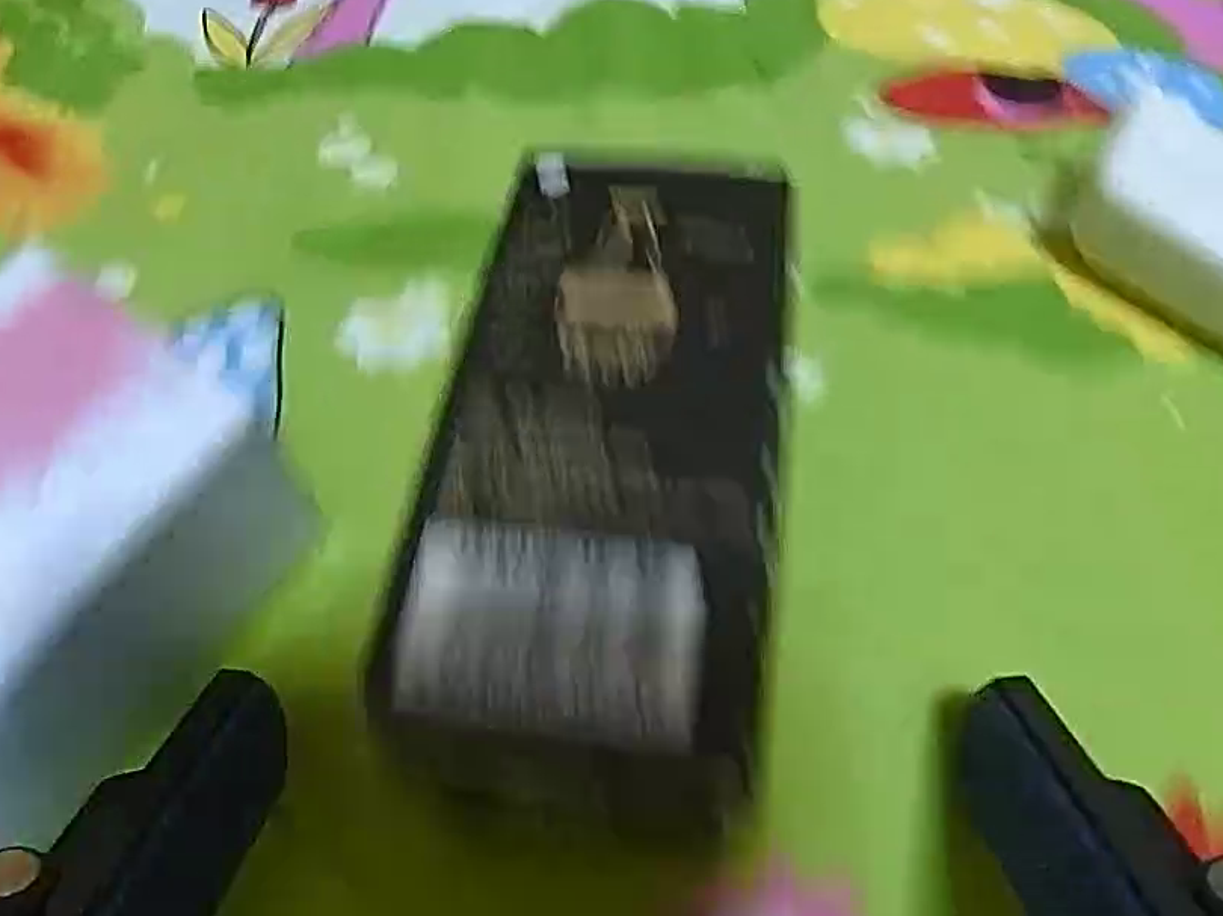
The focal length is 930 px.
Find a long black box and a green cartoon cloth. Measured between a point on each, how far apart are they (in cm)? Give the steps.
Long black box: at (595, 468), depth ≈ 9.5 cm
Green cartoon cloth: at (1012, 587), depth ≈ 12.7 cm
Gap across the image ≈ 6.4 cm
Depth gap = 12.7 − 9.5 = 3.2 cm
Total distance = √(gap across the image² + depth gap²) = √(6.4² + 3.2²) = 7.2 cm
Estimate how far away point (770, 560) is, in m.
0.090
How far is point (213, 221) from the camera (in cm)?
18.1
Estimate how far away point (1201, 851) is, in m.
0.101
